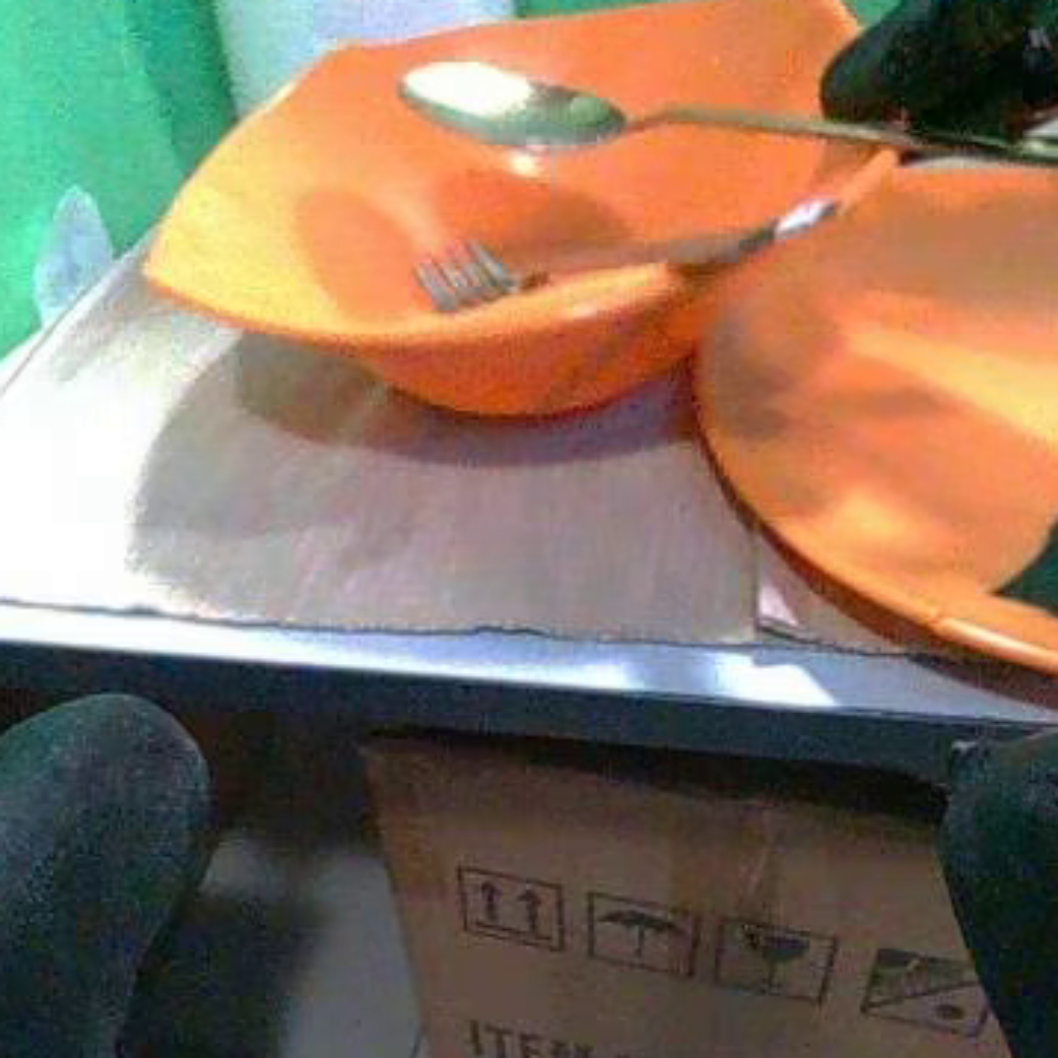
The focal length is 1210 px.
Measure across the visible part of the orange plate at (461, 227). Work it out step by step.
Actual span ≈ 17.5 cm
Endpoints: (150, 275), (892, 161)
Span in the image = √((892 − 150)² + (275 − 161)²) = 751 px
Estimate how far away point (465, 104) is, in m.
0.326
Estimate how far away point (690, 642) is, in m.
0.264
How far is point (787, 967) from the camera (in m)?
0.528
